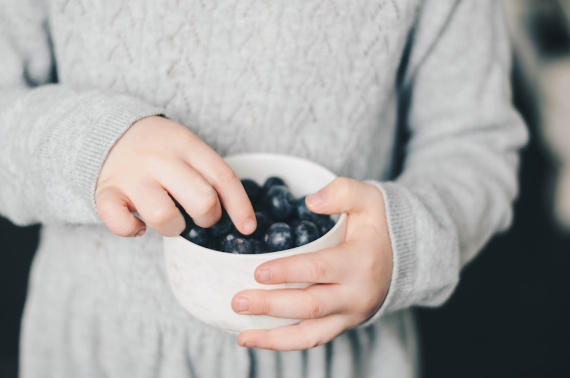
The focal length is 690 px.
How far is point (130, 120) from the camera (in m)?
0.348
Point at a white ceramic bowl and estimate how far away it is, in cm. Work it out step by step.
Location: (233, 270)
Edge pixels: (192, 314), (312, 162)
Size in pixels = √((312 - 192)² + (314 - 162)²) = 194 px
Real size ≈ 9.6 cm
Distance = focal length · real size / size in pixels = 690 · 9.6 / 194 = 34.1 cm
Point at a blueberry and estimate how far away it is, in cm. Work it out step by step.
Location: (280, 202)
Edge pixels: (276, 185), (284, 220)
Size in pixels = √((284 - 276)² + (220 - 185)²) = 36 px
Real size ≈ 1.9 cm
Distance = focal length · real size / size in pixels = 690 · 1.9 / 36 = 36.4 cm
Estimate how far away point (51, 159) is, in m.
0.363
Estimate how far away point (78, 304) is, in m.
0.423
